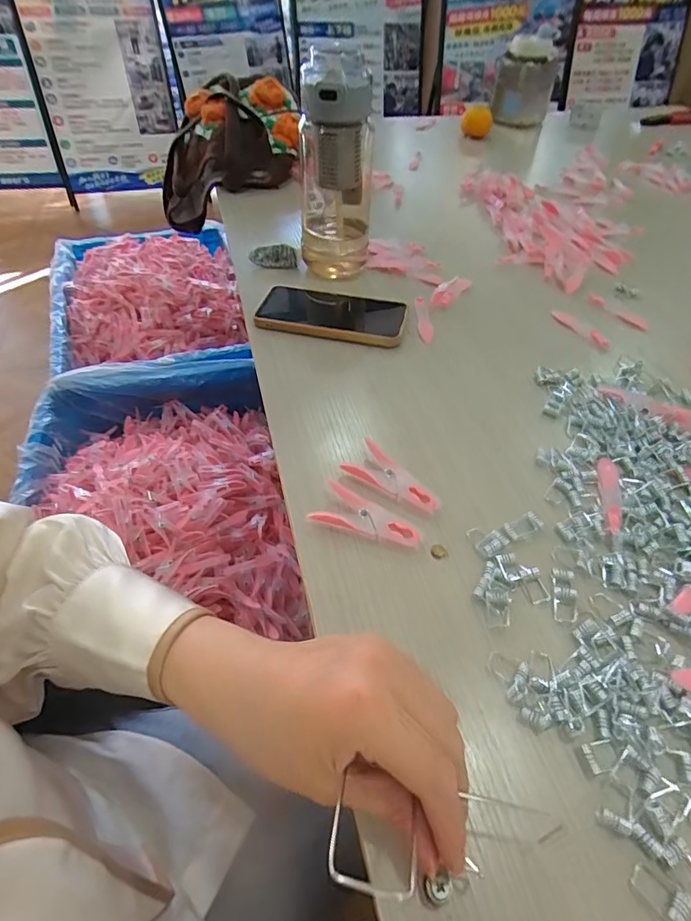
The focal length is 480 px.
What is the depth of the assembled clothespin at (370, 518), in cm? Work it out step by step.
Opposite edges: (329, 488), (420, 539)
True size ≈ 7.4 cm
Size in the image = √((420 − 329)² + (539 − 488)²) = 104 px
Distance = focal length × true size / size in the image = 480 × 7.4 / 104 = 34.2 cm
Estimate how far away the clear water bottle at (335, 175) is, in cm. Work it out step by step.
Opposite edges: (335, 42), (335, 279)
True size ≈ 26.3 cm
Size in the image = 279 − 42 = 237 px
Distance = focal length × true size / size in the image = 480 × 26.3 / 237 = 53.3 cm
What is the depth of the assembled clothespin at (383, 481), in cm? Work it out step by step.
Opposite edges: (363, 443), (439, 508)
True size ≈ 7.5 cm
Size in the image = √((439 − 363)² + (508 − 443)²) = 100 px
Distance = focal length × true size / size in the image = 480 × 7.5 / 100 = 36.0 cm
